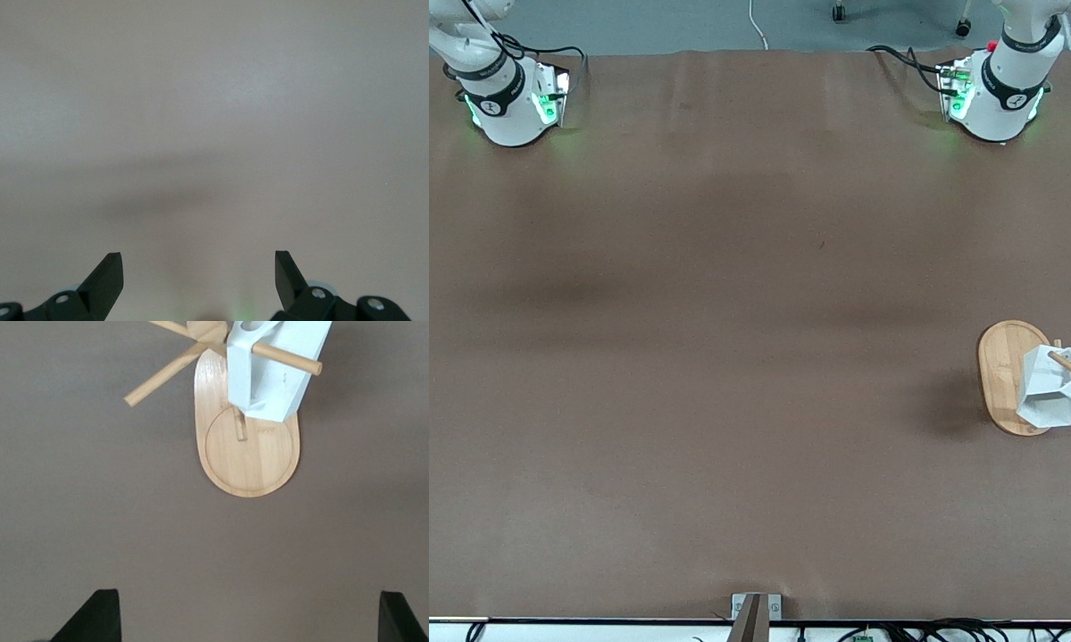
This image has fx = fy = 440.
What do the fingertips have to move, sideways, up/down and forward/back, to reach the rack at column 247, row 461, in centimetres? A rough figure will do. Don't use digits. Three centimetres to the left, then one centimetre up, then forty-three centimetres forward
Which horizontal and vertical shift centers the end effector on the cup at column 271, row 390, in centimetres? A rough figure will do. Don't use digits. One centimetre to the right, then nine centimetres up
